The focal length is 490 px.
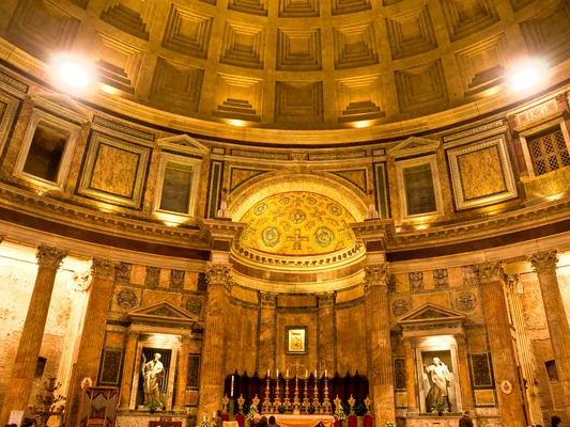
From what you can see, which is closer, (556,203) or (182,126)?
(556,203)

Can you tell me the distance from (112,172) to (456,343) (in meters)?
17.3

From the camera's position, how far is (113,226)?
71.1 feet

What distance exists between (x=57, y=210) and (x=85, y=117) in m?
5.13

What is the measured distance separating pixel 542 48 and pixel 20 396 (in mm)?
27087

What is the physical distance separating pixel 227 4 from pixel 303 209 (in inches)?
471

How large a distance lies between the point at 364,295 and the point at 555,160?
1057cm

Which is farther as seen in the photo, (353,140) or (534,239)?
(353,140)

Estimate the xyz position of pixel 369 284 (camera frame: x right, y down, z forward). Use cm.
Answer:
(379, 319, 2173)

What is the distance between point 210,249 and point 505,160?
566 inches

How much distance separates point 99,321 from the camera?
2012 cm

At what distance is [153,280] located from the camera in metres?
21.9

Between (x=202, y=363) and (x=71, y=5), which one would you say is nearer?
(x=202, y=363)

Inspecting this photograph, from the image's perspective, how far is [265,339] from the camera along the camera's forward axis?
24607 millimetres

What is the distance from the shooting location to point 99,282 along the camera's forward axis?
20733 millimetres

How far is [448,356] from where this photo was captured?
2039cm

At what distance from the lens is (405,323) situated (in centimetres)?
2084

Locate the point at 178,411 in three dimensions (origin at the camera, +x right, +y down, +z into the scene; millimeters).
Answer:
(-4325, 8031, 19809)

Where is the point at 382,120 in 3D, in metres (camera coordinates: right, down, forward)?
(5.35, -5.14, 26.63)

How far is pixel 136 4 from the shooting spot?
1021 inches

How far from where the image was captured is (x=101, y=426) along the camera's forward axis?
1794 centimetres
